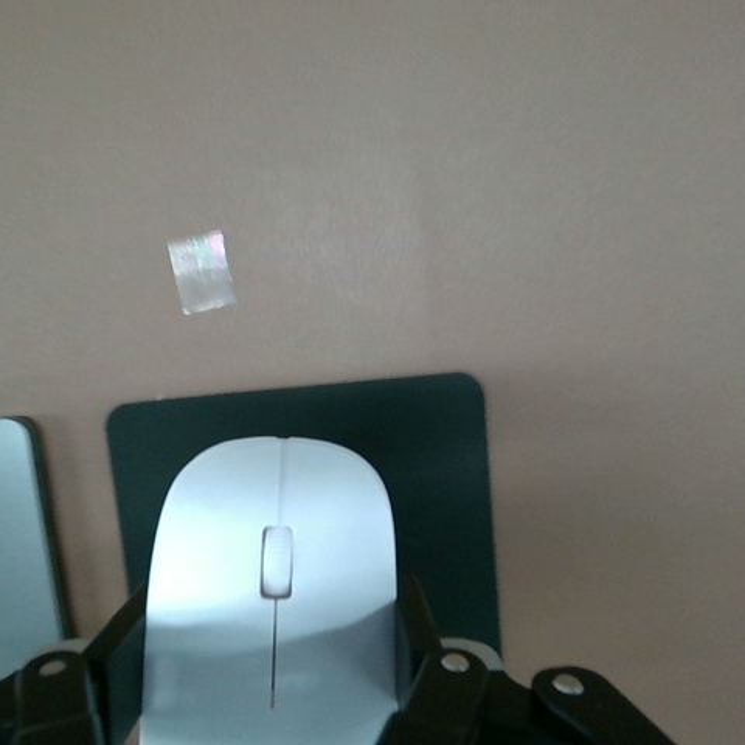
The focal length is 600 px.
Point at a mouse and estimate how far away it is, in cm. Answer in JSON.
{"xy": [270, 604], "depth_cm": 13.5}
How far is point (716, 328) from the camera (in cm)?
24.4
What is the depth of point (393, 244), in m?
0.245
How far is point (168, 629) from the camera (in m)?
0.133
